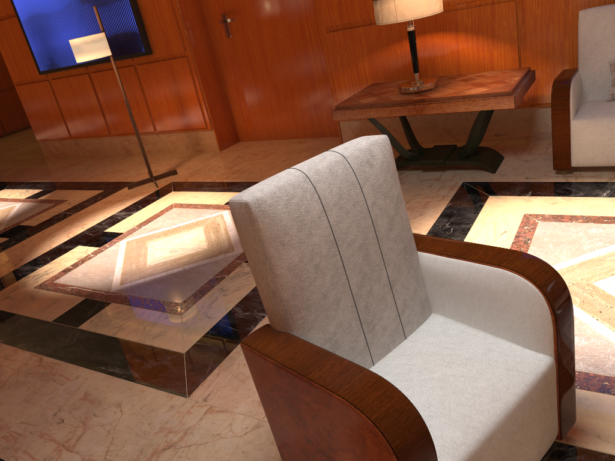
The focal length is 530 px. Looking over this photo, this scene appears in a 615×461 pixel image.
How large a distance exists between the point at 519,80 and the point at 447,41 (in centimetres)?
88

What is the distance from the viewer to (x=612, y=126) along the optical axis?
3.13 metres

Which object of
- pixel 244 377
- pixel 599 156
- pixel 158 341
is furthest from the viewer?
pixel 599 156

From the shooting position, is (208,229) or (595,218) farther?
(208,229)

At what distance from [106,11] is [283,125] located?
225 cm

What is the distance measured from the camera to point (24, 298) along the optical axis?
11.1ft

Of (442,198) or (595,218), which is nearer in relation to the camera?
(595,218)

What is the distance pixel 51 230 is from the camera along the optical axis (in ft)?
14.8

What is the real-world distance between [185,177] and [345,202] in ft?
12.9

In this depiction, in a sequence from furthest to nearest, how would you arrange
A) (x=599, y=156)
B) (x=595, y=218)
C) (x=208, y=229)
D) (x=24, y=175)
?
(x=24, y=175), (x=208, y=229), (x=599, y=156), (x=595, y=218)

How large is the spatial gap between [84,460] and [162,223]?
91.3 inches

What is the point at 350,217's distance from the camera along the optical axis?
1.48 meters

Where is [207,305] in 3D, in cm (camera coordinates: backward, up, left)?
(-282, -51, 53)

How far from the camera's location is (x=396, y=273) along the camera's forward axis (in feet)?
5.24

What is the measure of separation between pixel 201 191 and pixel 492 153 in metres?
2.42

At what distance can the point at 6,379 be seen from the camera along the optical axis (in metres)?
2.56

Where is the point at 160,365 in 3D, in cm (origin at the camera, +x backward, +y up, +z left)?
(-241, -71, 66)

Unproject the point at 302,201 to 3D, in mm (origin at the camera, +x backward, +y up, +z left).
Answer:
(-1394, 21, 13)

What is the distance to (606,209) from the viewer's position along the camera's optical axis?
2884 millimetres

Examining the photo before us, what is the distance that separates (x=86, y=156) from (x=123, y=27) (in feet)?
7.03

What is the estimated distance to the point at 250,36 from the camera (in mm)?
5400

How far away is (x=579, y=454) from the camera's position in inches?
61.7

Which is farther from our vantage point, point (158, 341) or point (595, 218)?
point (595, 218)
